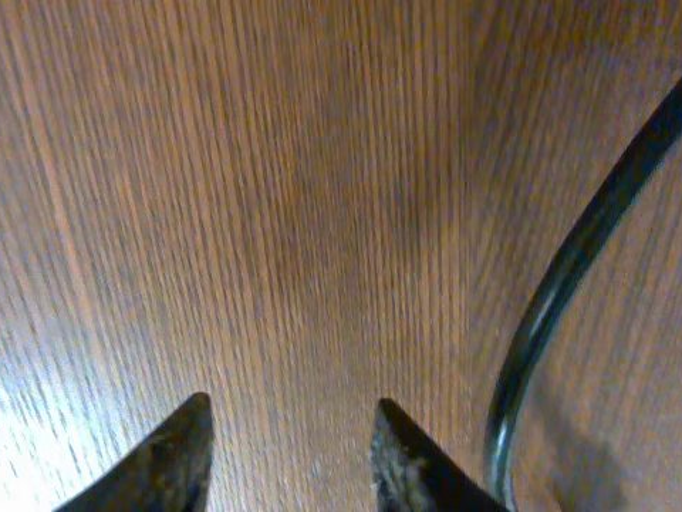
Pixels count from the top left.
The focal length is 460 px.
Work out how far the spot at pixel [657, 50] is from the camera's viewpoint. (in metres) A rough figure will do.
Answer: 0.12 metres
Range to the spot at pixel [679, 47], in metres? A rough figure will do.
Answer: 0.12 metres
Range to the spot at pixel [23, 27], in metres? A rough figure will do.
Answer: 0.09 metres
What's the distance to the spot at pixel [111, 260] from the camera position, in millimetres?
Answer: 108 millimetres
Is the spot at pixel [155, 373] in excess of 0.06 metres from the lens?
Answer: Yes
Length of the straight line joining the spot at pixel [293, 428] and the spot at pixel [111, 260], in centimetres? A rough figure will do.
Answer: 7 centimetres
